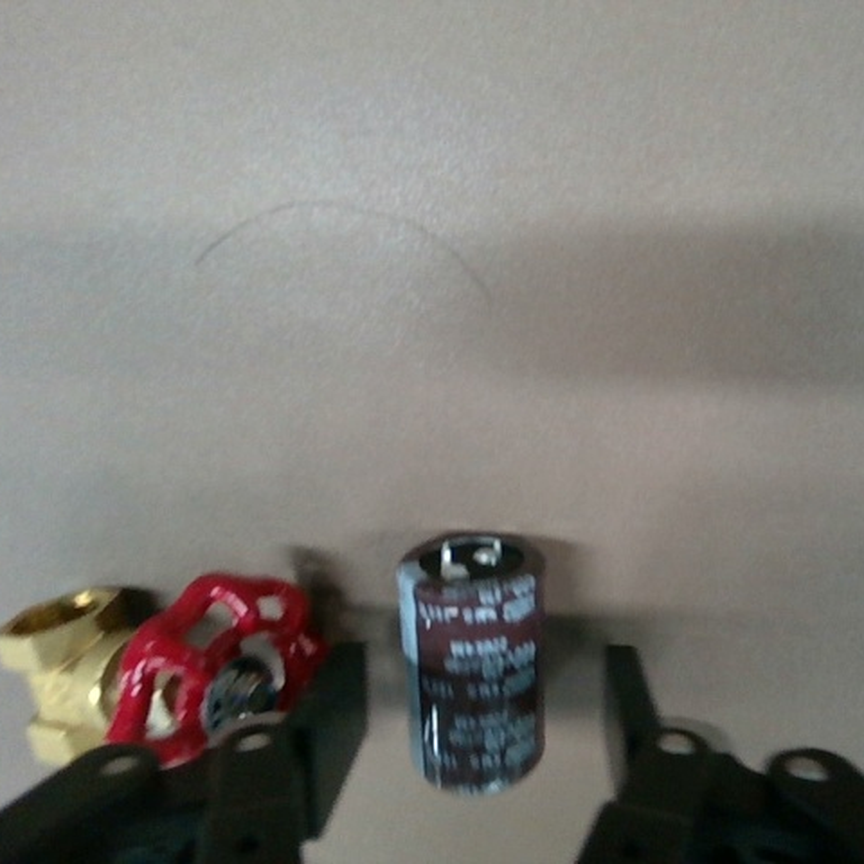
The left/right displacement of the valve located at (180, 657) relative to the tool tip is 5.4 cm left.
In end-effector coordinates, the vertical delta from the gripper's pointing axis to the valve located at (180, 657) is 2.4 cm up.
